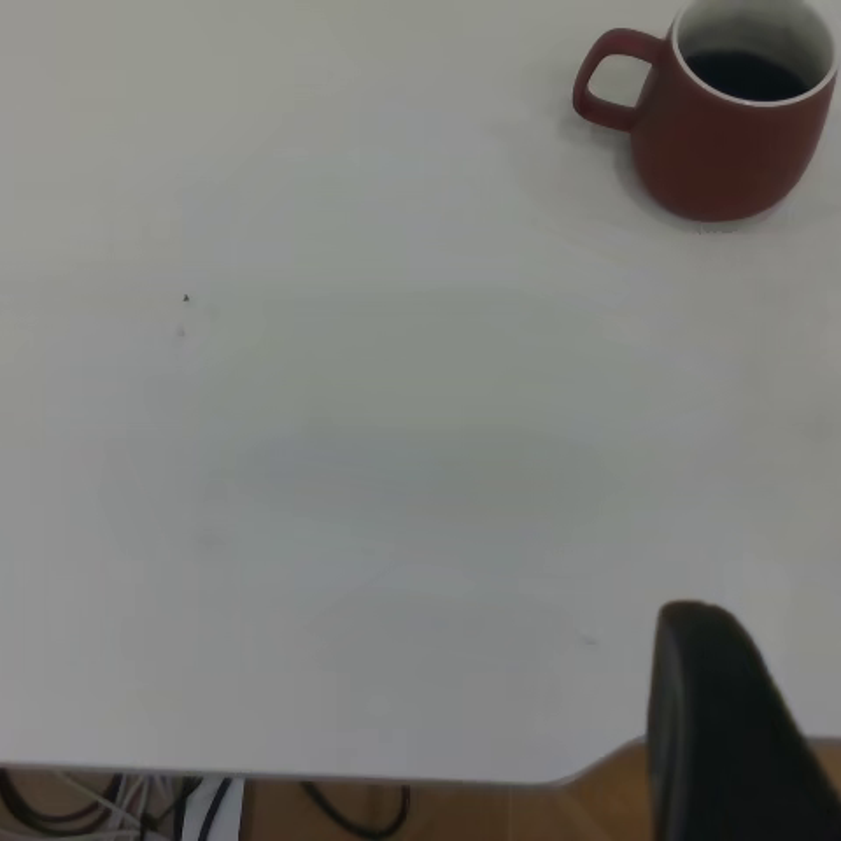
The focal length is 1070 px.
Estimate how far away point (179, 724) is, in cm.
46.2
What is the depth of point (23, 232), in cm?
57.5
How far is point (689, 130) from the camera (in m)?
0.525
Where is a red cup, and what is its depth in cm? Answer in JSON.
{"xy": [719, 156], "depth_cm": 52.7}
